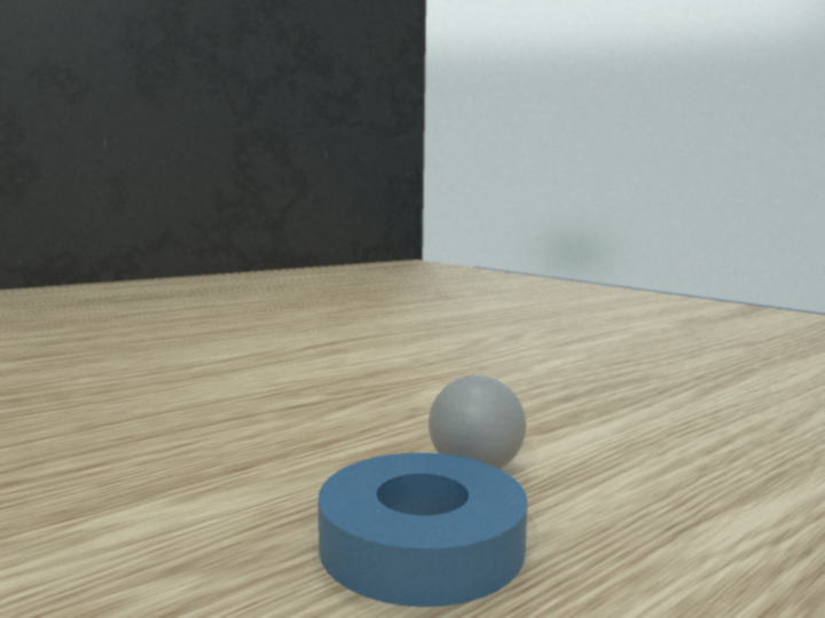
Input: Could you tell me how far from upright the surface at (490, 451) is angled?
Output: ~12 degrees
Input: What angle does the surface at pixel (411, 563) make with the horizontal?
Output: ~90 degrees
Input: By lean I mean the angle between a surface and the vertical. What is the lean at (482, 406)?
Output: ~39 degrees
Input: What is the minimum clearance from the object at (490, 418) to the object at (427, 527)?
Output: ~10 millimetres
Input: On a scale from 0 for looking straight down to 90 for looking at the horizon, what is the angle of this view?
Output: ~80 degrees
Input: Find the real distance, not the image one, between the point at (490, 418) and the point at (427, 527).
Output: ~74 millimetres
